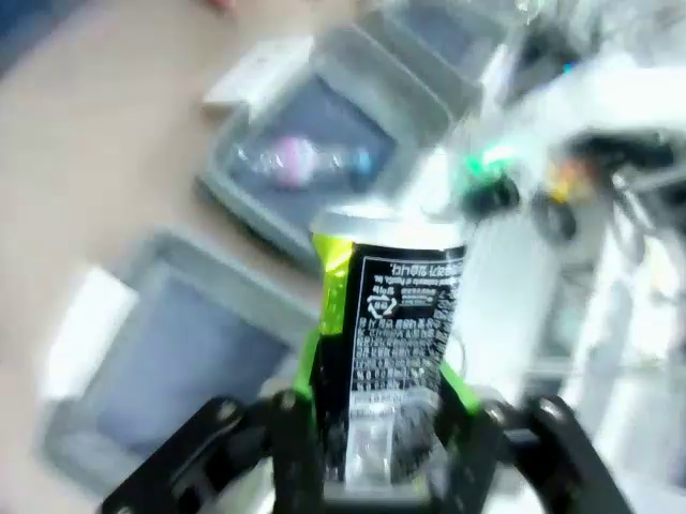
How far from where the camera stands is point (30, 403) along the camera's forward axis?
31.2cm

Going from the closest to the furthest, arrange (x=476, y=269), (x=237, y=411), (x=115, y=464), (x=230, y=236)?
(x=237, y=411)
(x=115, y=464)
(x=230, y=236)
(x=476, y=269)

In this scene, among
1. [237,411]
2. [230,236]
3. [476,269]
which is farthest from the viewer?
[476,269]

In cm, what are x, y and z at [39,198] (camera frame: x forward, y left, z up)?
(37.1, 35.7, 8.1)

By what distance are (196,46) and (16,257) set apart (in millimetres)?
439

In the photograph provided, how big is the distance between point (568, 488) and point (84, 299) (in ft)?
1.494

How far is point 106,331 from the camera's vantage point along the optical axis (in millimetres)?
378

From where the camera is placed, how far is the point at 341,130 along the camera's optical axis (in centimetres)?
57.6

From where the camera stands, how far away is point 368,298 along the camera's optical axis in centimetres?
10.7

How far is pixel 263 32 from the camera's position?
635 millimetres

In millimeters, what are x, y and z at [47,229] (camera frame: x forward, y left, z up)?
(370, 337, 42)

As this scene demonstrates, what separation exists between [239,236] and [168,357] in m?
0.184

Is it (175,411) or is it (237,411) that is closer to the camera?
(237,411)

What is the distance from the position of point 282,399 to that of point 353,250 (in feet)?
0.152

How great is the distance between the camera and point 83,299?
375 millimetres

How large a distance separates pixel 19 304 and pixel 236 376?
0.893 ft

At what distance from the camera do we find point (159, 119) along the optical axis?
486 millimetres

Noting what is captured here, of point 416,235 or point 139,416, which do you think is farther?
point 139,416

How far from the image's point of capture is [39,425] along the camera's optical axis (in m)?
0.309

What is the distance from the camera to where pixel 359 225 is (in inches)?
4.20

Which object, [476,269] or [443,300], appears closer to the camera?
[443,300]

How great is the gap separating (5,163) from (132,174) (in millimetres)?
180

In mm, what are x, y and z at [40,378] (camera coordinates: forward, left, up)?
(326, 321, -123)
